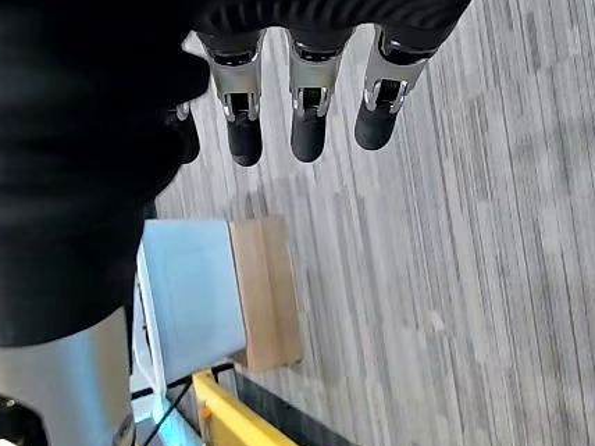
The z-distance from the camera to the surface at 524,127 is sixty-one centimetres.
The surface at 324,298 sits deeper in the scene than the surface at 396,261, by twenty-three centimetres.
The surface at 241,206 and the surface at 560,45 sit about one hundred one centimetres from each other.
